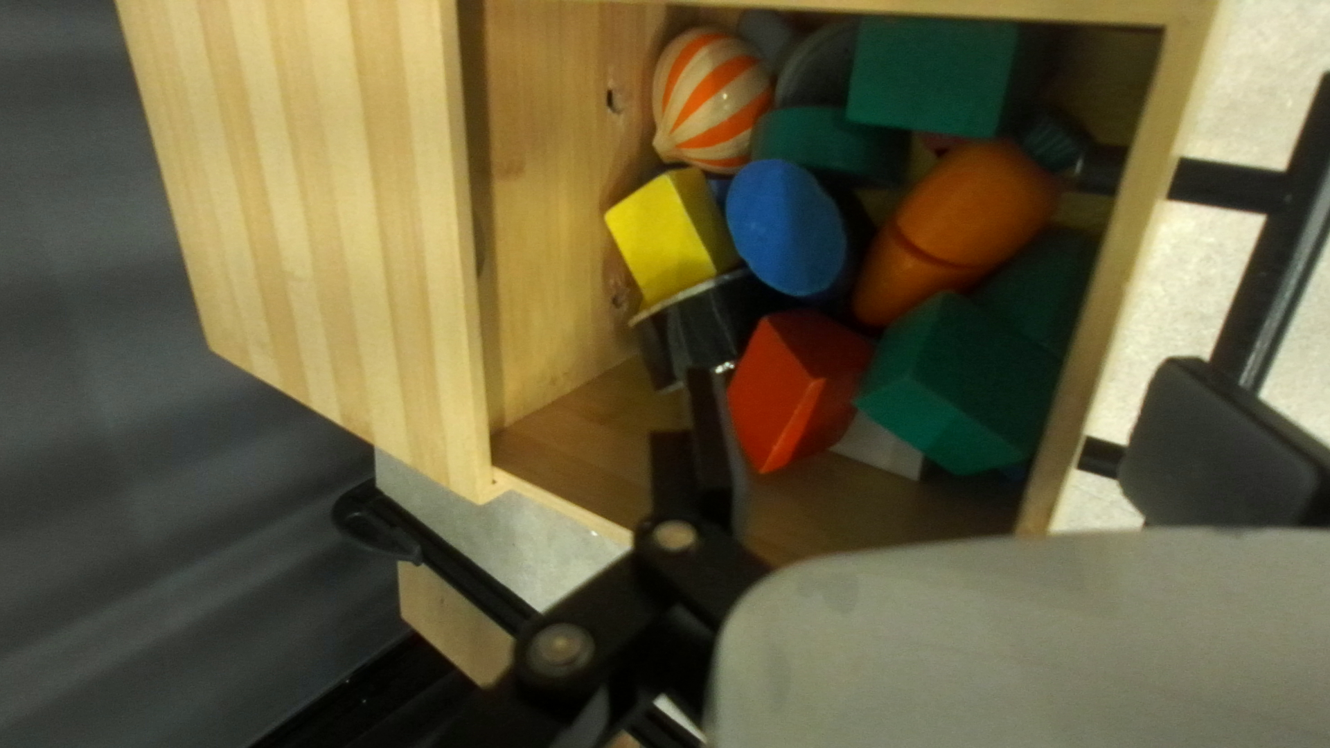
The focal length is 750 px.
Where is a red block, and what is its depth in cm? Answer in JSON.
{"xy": [792, 394], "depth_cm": 22.3}
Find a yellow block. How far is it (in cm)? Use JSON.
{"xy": [671, 235], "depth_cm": 26.2}
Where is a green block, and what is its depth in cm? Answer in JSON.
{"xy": [956, 381], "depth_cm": 20.2}
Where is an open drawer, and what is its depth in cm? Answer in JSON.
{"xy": [1113, 296], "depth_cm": 13.4}
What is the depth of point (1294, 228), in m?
0.17
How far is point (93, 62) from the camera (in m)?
0.45
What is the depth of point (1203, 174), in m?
0.17
